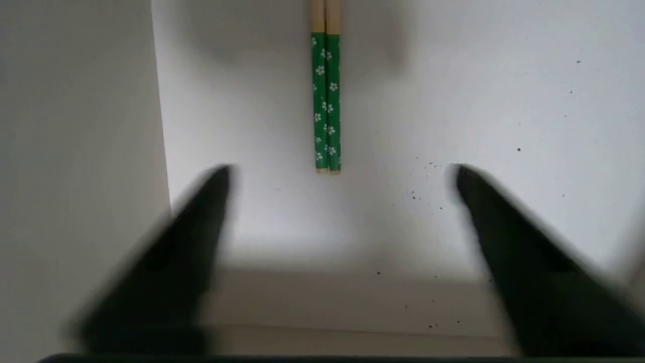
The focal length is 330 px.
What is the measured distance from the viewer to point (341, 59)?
0.175m

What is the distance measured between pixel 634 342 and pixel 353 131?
0.147 metres

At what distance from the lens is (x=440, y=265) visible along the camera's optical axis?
0.231 metres

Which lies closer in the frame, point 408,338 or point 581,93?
point 581,93

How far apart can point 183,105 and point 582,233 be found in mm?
268

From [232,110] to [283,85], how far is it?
0.033 meters

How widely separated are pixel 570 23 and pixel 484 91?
0.051m

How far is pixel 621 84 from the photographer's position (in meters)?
0.180

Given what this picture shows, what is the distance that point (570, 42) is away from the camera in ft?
0.564

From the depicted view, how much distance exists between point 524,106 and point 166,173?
0.699 feet

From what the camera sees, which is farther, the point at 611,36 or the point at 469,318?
the point at 469,318

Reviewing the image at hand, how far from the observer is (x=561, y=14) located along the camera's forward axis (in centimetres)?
16.6

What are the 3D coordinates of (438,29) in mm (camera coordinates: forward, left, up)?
(169, -62, 78)

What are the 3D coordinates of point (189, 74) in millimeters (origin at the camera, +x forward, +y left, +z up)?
(178, 70, 58)

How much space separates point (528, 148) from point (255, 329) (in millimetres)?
225

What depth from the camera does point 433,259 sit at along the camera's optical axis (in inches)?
9.03

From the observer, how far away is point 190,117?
0.187 m

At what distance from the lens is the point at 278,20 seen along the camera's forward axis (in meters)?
0.167

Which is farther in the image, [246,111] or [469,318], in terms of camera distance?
[469,318]

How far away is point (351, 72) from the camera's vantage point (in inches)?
7.00

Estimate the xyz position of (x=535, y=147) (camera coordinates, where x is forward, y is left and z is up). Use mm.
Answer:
(195, -129, 19)
